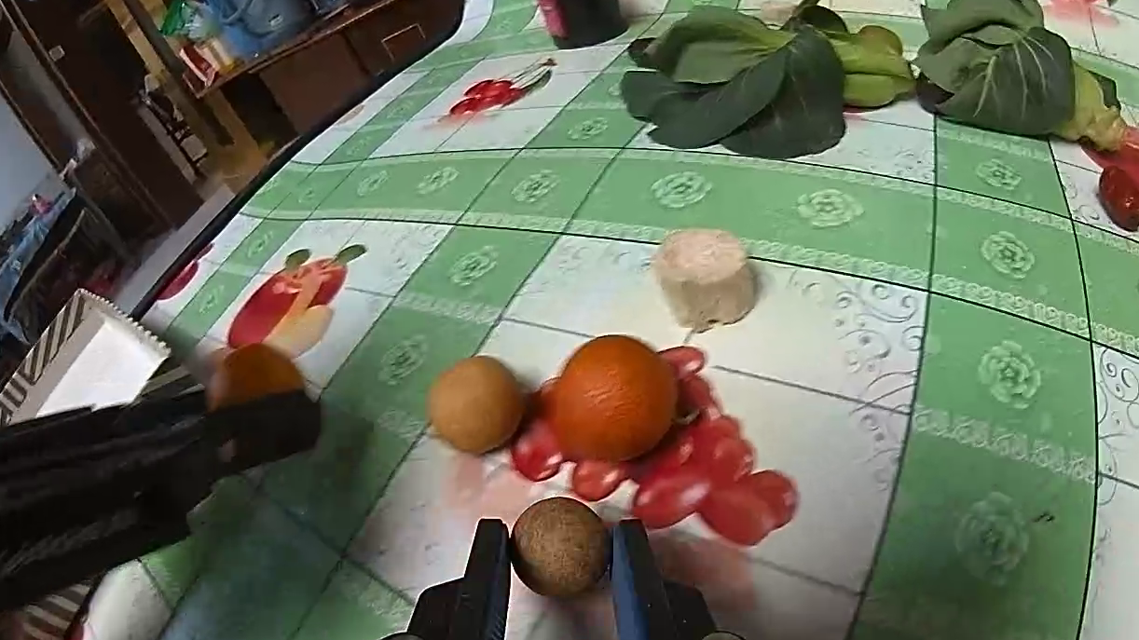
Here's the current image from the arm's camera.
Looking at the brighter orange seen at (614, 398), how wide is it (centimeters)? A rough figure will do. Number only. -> 3
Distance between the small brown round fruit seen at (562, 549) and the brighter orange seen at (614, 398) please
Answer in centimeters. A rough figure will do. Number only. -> 4
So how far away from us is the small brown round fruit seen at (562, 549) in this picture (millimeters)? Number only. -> 114
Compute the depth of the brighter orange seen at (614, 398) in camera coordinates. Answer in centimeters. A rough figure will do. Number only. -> 13
